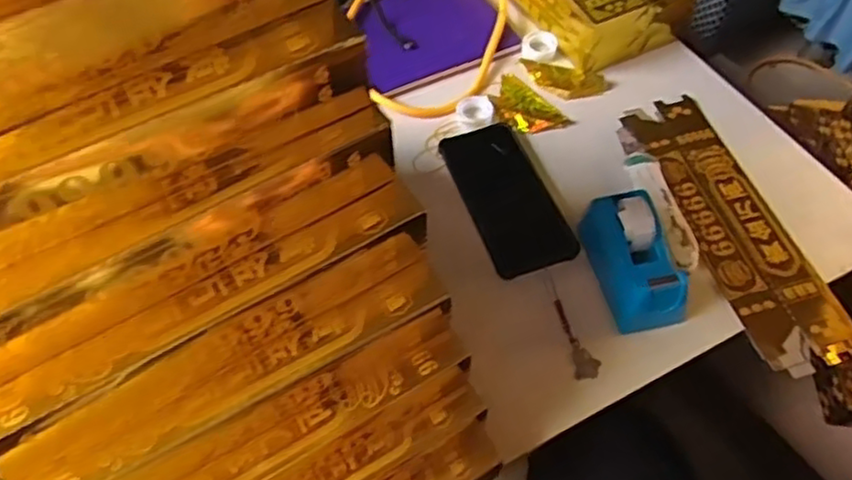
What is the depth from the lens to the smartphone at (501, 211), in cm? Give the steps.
Opposite edges: (477, 129), (544, 268)
Physical size across the line of sight ~ 14.2 cm
Size in the image = sqrt((544 - 477)**2 + (268 - 129)**2) = 154 px
Focal length ~ 670 px
Depth = focal length * physical size / size in the image = 670 * 14.2 / 154 = 61.8 cm
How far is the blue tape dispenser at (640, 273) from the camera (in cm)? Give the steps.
Opposite edges: (606, 195), (662, 327)
Physical size across the line of sight ~ 11.7 cm
Size in the image = sqrt((662 - 606)**2 + (327 - 195)**2) = 143 px
Depth = focal length * physical size / size in the image = 670 * 11.7 / 143 = 54.8 cm
